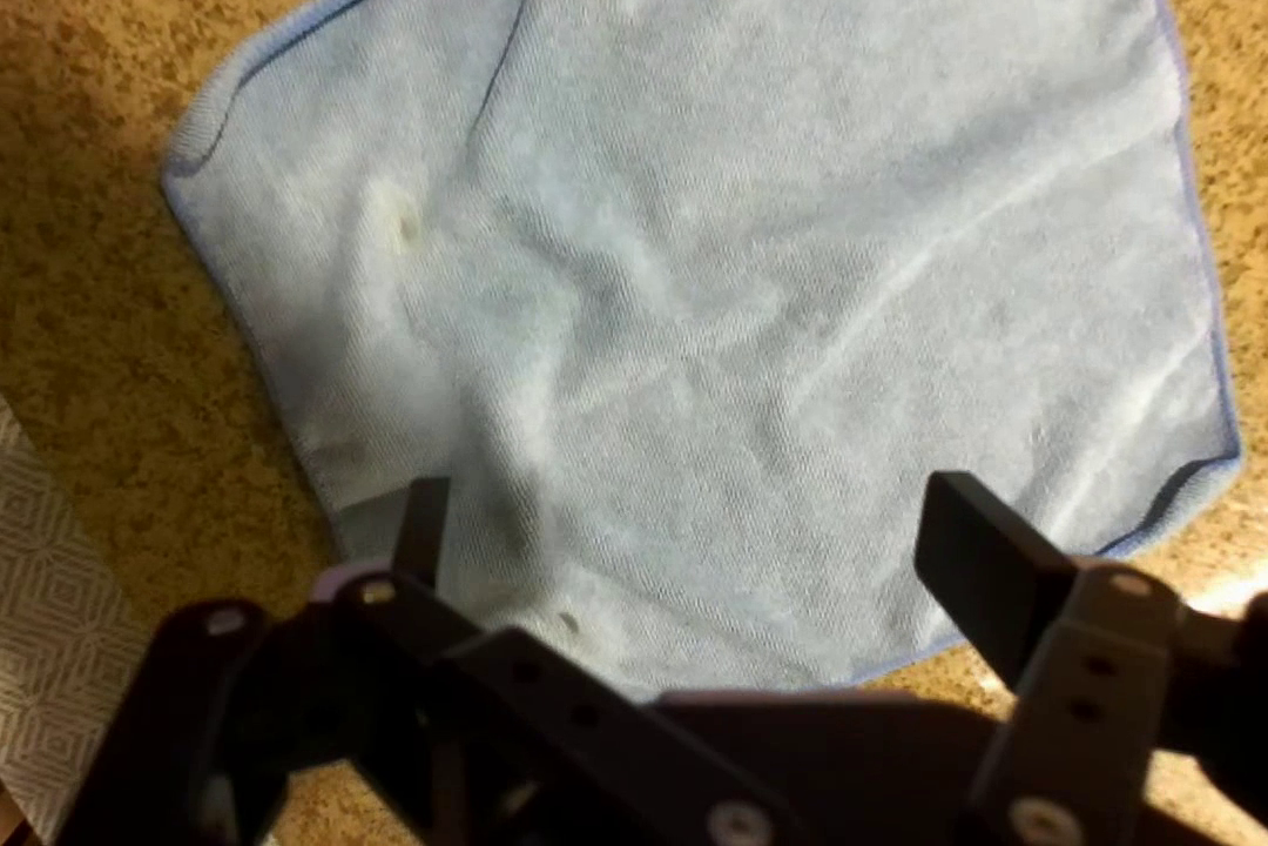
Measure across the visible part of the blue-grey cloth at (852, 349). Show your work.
True span ≈ 41.7 cm
Endpoints: (255, 349), (1225, 349)
Span in pixels = 1225 - 255 = 970 px
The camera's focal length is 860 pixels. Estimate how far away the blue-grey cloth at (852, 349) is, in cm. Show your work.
Distance = focal length · true span / span in pixels = 860 · 41.7 / 970 = 37.0 cm
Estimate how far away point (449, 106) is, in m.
0.340
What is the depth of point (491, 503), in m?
0.372
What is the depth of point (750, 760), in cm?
8.7
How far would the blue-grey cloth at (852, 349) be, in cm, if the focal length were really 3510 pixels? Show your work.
Distance = focal length · true span / span in pixels = 3510 · 41.7 / 970 = 150.9 cm
